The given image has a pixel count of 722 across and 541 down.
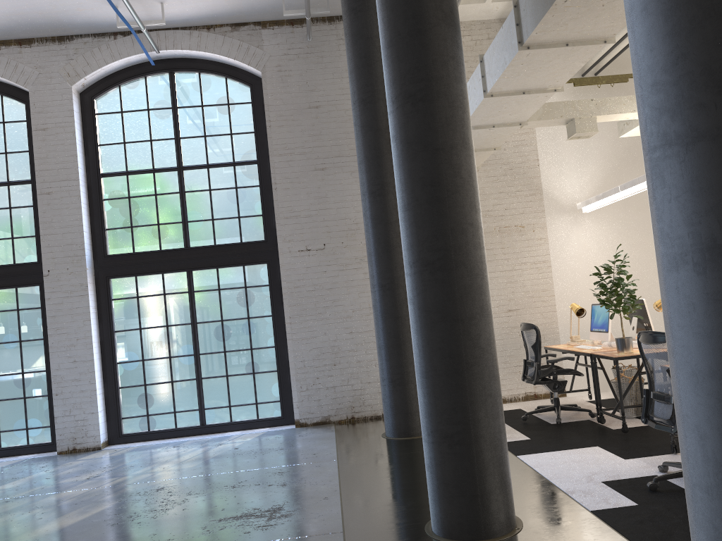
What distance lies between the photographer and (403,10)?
3881mm

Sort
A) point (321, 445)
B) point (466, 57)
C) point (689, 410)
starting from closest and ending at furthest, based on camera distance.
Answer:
point (689, 410)
point (321, 445)
point (466, 57)

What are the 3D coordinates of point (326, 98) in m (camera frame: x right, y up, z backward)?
(-0.47, 2.43, -8.38)

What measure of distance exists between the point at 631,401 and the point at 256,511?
421 centimetres

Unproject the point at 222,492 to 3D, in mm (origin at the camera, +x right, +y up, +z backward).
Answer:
(-1185, -1820, -5346)

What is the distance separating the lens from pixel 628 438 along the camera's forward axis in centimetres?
576

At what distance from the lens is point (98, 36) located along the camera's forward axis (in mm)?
8248

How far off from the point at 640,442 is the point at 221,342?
5.27m

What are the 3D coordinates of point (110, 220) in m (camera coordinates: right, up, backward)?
(-3.39, 0.81, -8.44)

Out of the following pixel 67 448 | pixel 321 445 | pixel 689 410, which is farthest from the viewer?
pixel 67 448

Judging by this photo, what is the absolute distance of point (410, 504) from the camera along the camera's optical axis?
4.51 metres

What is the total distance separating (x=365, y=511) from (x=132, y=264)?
5317 mm

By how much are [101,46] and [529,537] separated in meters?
7.83

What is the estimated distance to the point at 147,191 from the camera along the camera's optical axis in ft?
27.9

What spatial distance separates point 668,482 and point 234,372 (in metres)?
5.59

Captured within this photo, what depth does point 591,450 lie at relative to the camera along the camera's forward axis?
5.47 m

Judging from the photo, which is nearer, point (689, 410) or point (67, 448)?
point (689, 410)

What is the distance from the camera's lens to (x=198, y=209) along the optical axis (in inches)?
335

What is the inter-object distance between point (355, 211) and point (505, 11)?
11.0 feet

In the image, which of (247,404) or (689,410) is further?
(247,404)

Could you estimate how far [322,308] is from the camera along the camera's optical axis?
8.22 meters

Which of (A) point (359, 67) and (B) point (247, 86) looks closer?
(A) point (359, 67)

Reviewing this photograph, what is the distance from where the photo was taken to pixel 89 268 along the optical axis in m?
8.17
